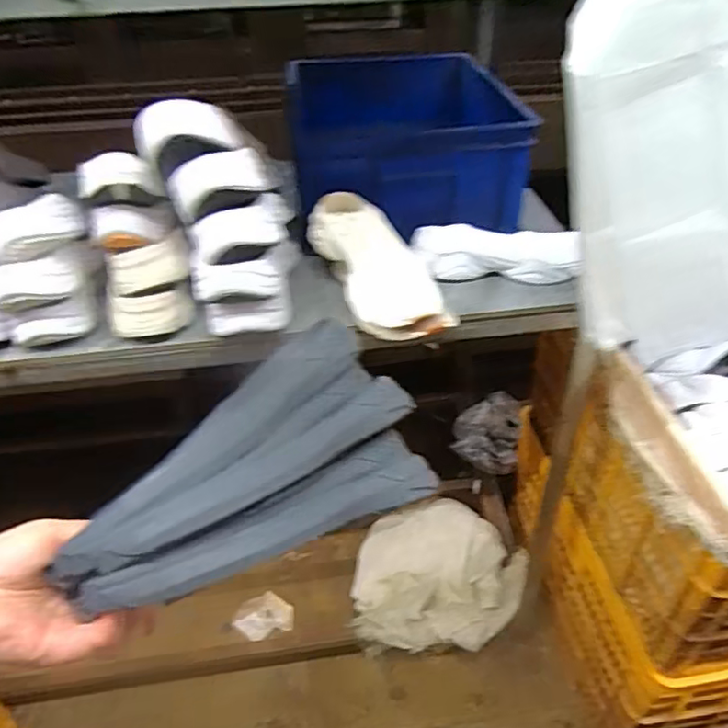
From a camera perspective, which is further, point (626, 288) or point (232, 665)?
point (232, 665)

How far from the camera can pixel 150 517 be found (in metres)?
0.341

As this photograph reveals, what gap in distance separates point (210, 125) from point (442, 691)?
1227mm

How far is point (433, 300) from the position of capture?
0.841m

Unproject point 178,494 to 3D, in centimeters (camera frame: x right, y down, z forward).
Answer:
(-10.9, 7.7, 35.5)

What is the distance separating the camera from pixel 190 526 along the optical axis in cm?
33.9

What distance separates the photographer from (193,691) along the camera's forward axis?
4.347 feet

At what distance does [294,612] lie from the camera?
1.487 m

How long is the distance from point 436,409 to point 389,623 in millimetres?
605

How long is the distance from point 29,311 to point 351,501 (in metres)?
0.503

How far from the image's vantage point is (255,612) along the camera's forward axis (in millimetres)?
1465

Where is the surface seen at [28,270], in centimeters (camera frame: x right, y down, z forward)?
(-38.2, -10.6, 69.7)

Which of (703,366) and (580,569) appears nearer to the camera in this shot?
(703,366)

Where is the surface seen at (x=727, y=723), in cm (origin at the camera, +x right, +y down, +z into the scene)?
(67.4, 66.7, 106.0)

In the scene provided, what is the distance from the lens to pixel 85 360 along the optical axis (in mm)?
757

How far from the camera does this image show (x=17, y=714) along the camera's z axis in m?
1.284

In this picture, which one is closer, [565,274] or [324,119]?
[565,274]

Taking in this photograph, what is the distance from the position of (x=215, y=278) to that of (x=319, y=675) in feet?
3.435

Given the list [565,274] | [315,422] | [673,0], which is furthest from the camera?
[565,274]

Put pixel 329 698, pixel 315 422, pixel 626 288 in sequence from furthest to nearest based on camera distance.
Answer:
pixel 329 698
pixel 626 288
pixel 315 422

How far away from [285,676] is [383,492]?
1093 millimetres

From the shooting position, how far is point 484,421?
1564 millimetres

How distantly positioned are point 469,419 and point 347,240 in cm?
87.3
